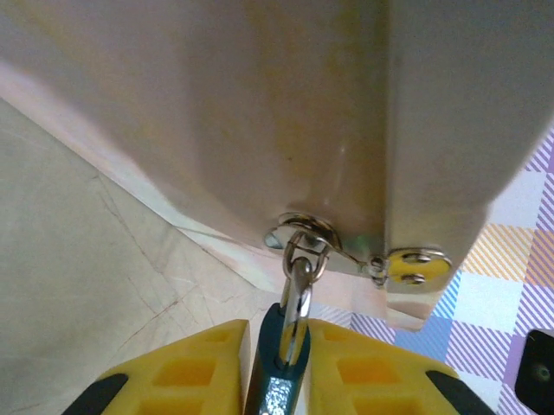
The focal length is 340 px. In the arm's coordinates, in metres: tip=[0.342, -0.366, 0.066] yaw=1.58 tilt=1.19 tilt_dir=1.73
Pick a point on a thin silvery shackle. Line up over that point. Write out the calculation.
Thin silvery shackle: at (299, 295)
Spot straight below the gripper: (144, 302)
Error right in the image ~ -0.013 m (measured in the arm's xy plane; from this camera angle, the point appears right of the landing spot)
Error up in the image ~ 0.023 m
Image right, in the arm's axes = (cos(yaw), sin(yaw)) = (cos(1.58), sin(1.58)) = (-0.009, 1.000)
Image up, in the arm's axes = (-sin(yaw), cos(yaw)) = (-1.000, -0.009)
Move = error right * image right + error up * image up = -0.013 * (-0.009, 1.000) + 0.023 * (-1.000, -0.009) = (-0.023, -0.013) m
Target = tip + move = (0.342, -0.366) + (-0.023, -0.013) = (0.319, -0.379) m
Length of the move = sqrt((-0.023)**2 + (-0.013)**2) = 0.026 m
Lined up to begin with (within 0.02 m)? 0.026 >= 0.02, so no
